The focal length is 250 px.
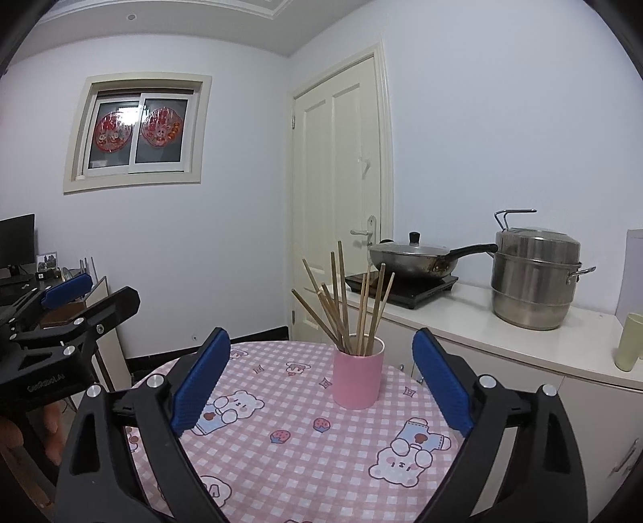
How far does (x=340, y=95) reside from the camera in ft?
4.32

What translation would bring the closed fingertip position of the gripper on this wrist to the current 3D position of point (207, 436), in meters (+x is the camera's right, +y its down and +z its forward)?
(-0.167, 0.220, 0.143)

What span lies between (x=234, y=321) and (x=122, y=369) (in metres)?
0.94

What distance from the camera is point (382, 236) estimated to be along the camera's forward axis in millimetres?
1214

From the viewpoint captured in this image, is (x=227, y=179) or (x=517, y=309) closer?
(x=517, y=309)

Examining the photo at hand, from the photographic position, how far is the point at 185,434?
0.27 m

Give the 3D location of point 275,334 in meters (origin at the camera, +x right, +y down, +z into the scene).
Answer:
(-0.377, 0.602, 2.006)

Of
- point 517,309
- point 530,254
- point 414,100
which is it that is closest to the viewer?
point 530,254

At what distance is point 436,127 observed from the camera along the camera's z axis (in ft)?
2.93

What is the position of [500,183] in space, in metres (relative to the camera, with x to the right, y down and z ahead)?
(0.680, -0.299, 0.726)

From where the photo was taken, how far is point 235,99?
59.83 inches

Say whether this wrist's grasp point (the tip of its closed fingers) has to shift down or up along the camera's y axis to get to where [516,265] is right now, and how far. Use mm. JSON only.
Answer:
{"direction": "up", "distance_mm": 29}

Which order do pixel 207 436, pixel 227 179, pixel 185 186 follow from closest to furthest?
pixel 207 436 → pixel 185 186 → pixel 227 179

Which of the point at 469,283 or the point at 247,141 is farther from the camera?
the point at 247,141

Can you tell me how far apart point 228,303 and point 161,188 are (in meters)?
0.96

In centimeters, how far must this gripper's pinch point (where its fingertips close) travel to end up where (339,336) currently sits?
24.2

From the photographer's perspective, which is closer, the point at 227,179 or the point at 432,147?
the point at 432,147

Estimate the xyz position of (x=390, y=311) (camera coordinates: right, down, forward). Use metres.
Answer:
(0.184, 0.132, 0.634)

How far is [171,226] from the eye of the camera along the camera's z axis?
143.2cm

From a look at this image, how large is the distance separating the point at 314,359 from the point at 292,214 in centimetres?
147.5

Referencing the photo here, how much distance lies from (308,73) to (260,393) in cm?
205.3

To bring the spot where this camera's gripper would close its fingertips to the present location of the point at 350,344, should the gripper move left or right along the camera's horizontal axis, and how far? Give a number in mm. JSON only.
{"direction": "right", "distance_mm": 43}

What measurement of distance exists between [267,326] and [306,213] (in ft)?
3.16

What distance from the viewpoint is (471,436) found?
4.6 cm

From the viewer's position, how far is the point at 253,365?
0.49m

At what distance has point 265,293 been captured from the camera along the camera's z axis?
6.296 feet

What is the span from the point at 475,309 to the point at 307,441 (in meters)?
0.57
